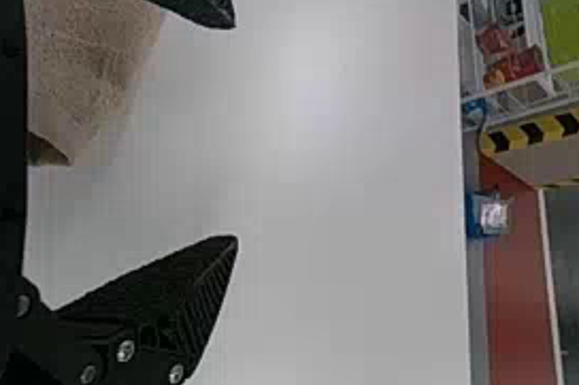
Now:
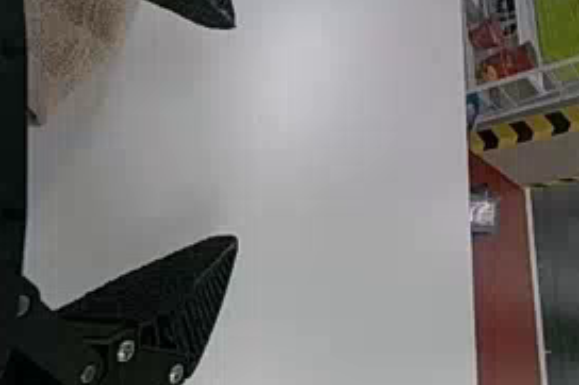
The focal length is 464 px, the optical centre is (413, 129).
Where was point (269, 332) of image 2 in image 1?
[269, 334]
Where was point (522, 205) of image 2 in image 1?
[535, 206]
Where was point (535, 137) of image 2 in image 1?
[546, 138]
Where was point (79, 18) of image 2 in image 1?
[99, 72]
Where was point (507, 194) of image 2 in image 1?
[520, 195]
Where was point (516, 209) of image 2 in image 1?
[529, 210]
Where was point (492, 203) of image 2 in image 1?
[504, 204]
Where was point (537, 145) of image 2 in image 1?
[548, 147]
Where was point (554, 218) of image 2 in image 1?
[569, 218]
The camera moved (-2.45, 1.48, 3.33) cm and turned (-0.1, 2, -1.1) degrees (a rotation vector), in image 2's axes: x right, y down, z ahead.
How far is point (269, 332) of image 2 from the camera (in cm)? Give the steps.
Match in image 1: (269, 334)
Lens distortion: small
Corrected for the turn = (269, 334) rotated by (0.1, -2, 1.1) degrees = (247, 332)
Parallax in x = 247 − 269 = -22 px
Pixels from centre = 247 − 413 = -166 px
Depth = (focal length × move right − pixels from centre × move ahead) / parallax = (464 × (-2.45) − (-166) × 3.33) / (-22) = (-1136.8 − (-552.78)) / (-22) = -584.02 / (-22) = 26.5 cm
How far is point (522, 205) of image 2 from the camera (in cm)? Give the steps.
Match in image 1: (535, 206)
Lens distortion: small
Corrected for the turn = (535, 206) rotated by (0.1, -2, 1.1) degrees = (516, 207)
Parallax in x = 516 − 522 = -6 px, too small to triangulate
Depth ≈ 318.7 cm
